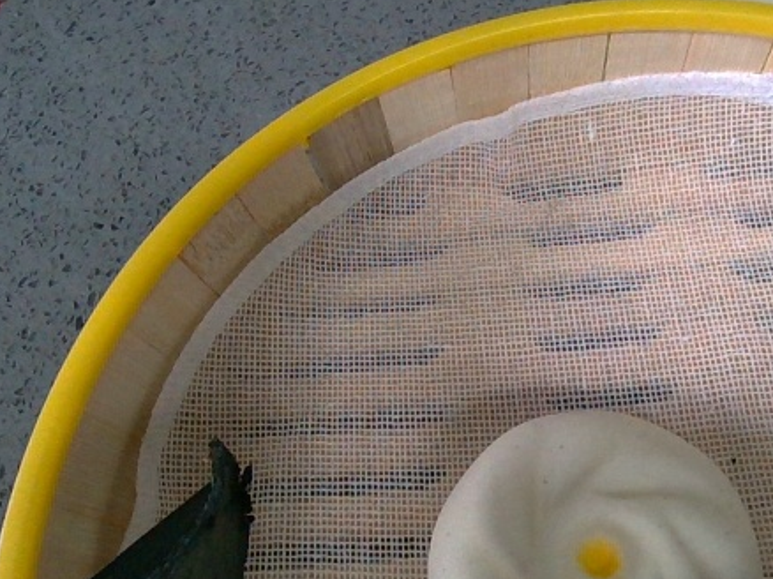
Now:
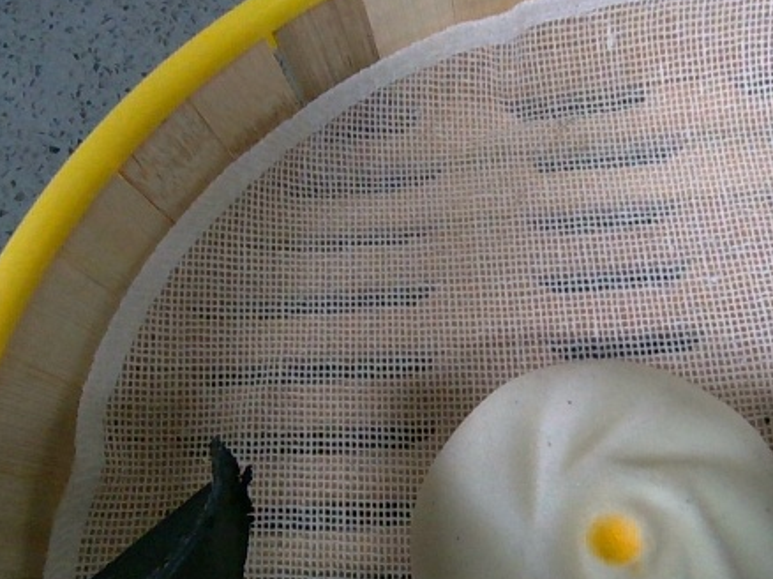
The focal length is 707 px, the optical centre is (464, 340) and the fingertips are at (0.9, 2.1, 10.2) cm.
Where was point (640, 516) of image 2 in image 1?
[621, 540]
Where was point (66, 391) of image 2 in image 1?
[127, 442]
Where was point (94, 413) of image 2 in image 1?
[151, 462]
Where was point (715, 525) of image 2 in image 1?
[684, 547]
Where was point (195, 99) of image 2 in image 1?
[241, 193]
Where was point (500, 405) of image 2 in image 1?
[503, 449]
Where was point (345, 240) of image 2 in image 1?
[364, 308]
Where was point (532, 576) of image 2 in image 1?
out of view
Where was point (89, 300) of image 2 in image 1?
[147, 364]
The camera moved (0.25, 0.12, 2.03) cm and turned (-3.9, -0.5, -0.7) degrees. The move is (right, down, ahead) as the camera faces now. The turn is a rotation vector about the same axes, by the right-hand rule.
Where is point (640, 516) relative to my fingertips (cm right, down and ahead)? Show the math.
Match in image 1: (621, 540)
Lens distortion: small
Corrected for the turn = (621, 540) rotated by (3.9, 0.5, 0.7) degrees = (623, 491)
Parallax in y = 491 - 516 = -25 px
Pixels from centre = 491 - 340 = 151 px
Depth = (focal length * move down - pixels from centre * move ahead) / parallax = (707 * 0.12 - 151 * 2.03) / (-25) = (84.84 - 306.53) / (-25) = -221.69 / (-25) = 8.9 cm
Right of the camera = (x - centre x) * depth / focal length = (640 - 464) * 8.9 / 707 = 2.2 cm
Down from the camera = (y - centre y) * depth / focal length = (516 - 340) * 8.9 / 707 = 2.2 cm
Offset = (right, down, depth) - fingertips = (2.2, 2.2, 8.9) - (0.9, 2.1, 10.2) = (1.3, 0.1, -1.3) cm
Between the fingers? yes
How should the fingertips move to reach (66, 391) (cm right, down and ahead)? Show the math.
Match in image 1: (127, 442)
Lens distortion: small
Corrected for the turn = (127, 442) rotated by (3.9, 0.5, 0.7) degrees = (136, 389)
Parallax in x = 136 - 66 = 70 px
Pixels from centre = 136 - 464 = -328 px
Depth = (focal length * move right - pixels from centre * move ahead) / parallax = (707 * 0.25 - (-328) * 2.03) / 70 = (176.75 - (-665.84)) / 70 = 842.59 / 70 = 12.0 cm
Right of the camera = (x - centre x) * depth / focal length = (66 - 464) * 12.0 / 707 = -6.8 cm
Down from the camera = (y - centre y) * depth / focal length = (391 - 340) * 12.0 / 707 = 0.9 cm
Offset = (right, down, depth) - fingertips = (-6.8, 0.9, 12.0) - (0.9, 2.1, 10.2) = (-7.7, -1.2, 1.8) cm
Between the fingers? no
